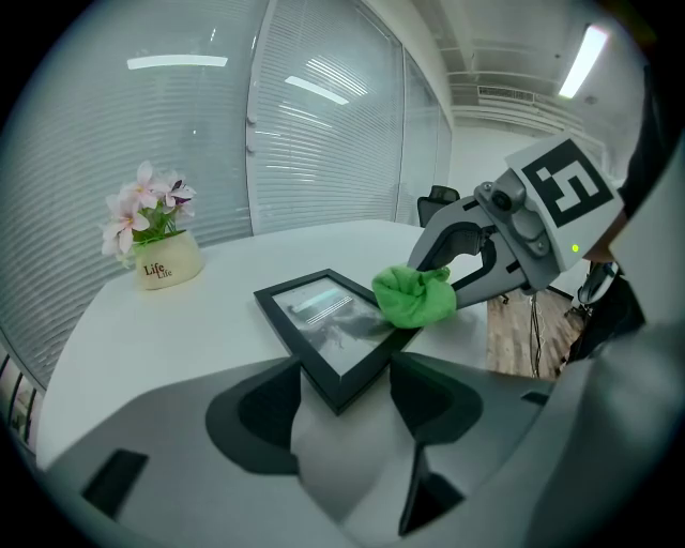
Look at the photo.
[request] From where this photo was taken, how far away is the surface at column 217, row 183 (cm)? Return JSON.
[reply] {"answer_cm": 35.9}
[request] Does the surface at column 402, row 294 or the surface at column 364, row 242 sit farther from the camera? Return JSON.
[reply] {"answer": "surface at column 364, row 242"}
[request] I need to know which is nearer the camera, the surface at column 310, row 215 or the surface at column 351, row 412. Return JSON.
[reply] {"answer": "surface at column 351, row 412"}
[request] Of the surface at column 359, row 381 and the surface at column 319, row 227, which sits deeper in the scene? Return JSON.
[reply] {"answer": "surface at column 319, row 227"}
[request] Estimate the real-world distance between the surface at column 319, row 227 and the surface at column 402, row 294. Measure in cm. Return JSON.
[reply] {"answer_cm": 54.3}
